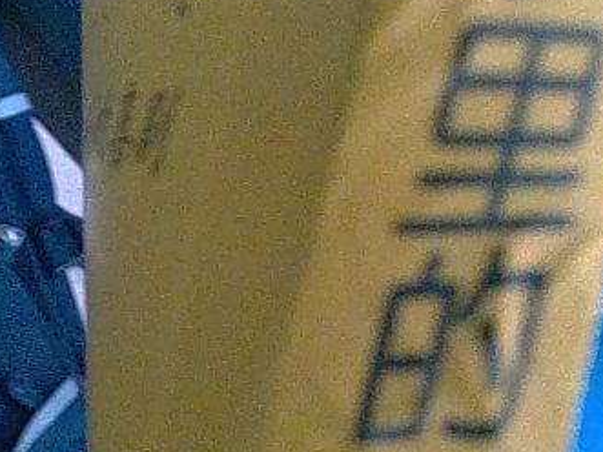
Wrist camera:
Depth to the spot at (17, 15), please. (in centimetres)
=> About 44.0 centimetres.
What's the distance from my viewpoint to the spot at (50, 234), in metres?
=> About 0.403 metres.
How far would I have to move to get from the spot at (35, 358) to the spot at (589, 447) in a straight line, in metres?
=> About 0.562 metres.
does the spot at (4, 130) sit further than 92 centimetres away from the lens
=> No.
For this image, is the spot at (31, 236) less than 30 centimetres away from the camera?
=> No.
